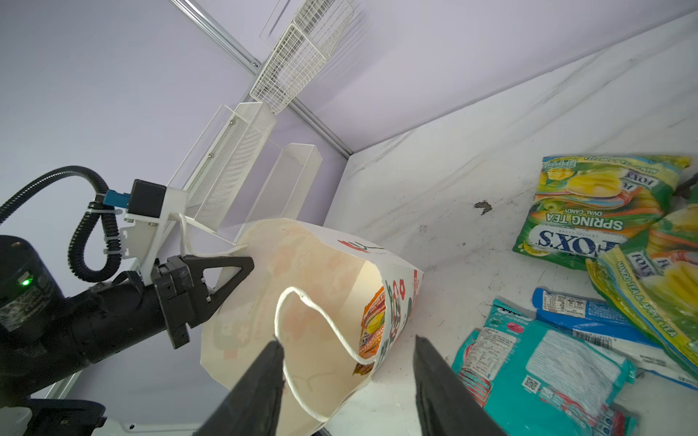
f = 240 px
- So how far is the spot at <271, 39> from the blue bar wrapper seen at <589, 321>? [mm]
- Somewhere around 826 mm.
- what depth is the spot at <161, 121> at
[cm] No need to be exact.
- The depth is 62 cm.
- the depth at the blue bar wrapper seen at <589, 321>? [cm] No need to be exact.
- The blue bar wrapper seen at <589, 321> sits about 27 cm away.
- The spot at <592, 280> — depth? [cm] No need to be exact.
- 27 cm, roughly.
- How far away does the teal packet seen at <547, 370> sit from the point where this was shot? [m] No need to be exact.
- Looks like 0.25 m.
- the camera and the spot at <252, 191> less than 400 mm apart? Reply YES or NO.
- NO
